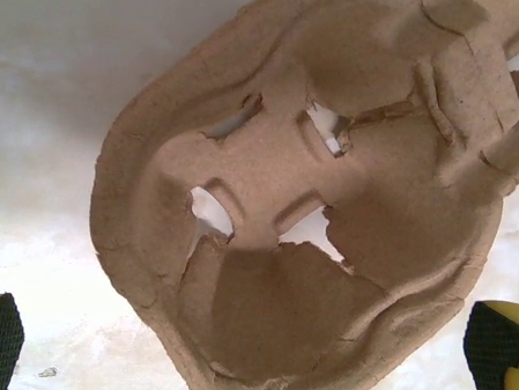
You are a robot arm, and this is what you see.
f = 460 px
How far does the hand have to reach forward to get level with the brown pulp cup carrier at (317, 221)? The along-axis distance from the fingertips to the brown pulp cup carrier at (317, 221) works out to 0.068 m.
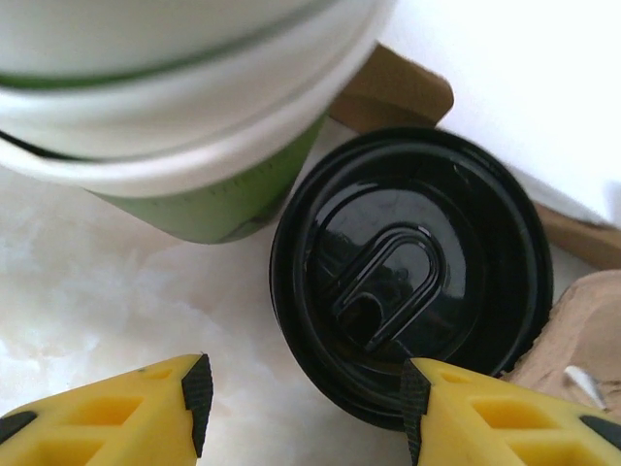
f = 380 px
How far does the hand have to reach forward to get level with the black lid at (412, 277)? The along-axis distance from the fingertips to the black lid at (412, 277) works out to 0.041 m.
